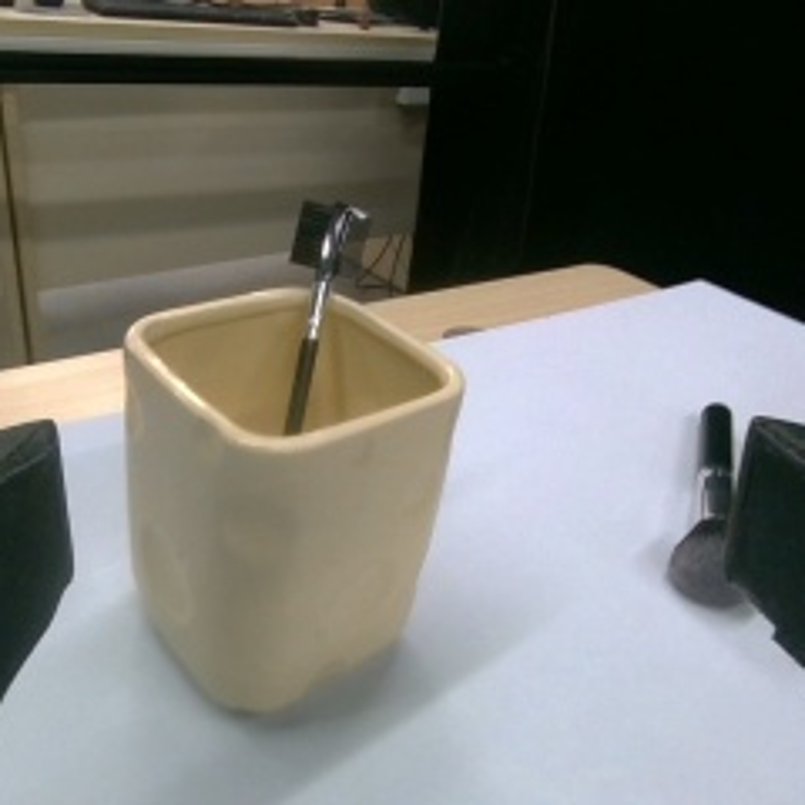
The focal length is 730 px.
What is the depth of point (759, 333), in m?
0.549
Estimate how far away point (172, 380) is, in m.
0.191
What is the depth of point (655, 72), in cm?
117.2
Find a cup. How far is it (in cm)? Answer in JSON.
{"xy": [290, 504], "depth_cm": 18.1}
